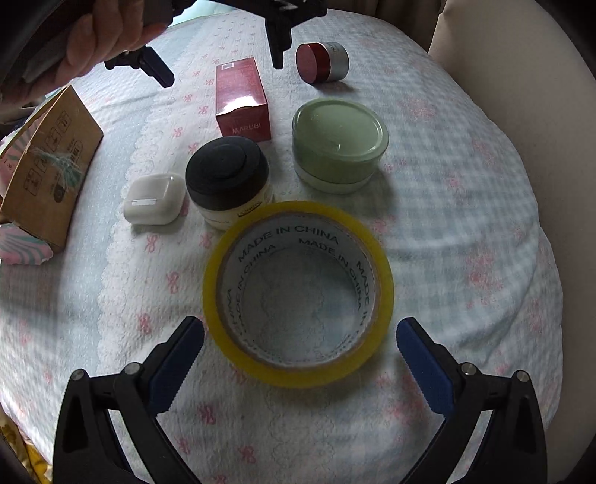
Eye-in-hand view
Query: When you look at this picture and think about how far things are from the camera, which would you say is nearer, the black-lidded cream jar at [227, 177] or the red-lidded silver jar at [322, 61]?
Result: The black-lidded cream jar.
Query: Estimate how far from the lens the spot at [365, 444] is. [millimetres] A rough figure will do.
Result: Approx. 102 mm.
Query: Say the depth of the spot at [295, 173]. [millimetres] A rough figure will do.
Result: Approx. 166 mm.
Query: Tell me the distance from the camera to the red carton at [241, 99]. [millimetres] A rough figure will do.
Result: Approx. 142 mm.
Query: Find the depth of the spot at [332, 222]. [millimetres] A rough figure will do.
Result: Approx. 114 mm.
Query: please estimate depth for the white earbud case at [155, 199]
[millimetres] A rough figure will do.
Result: Approx. 140 mm.
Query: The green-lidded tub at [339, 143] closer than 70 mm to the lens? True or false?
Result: False.
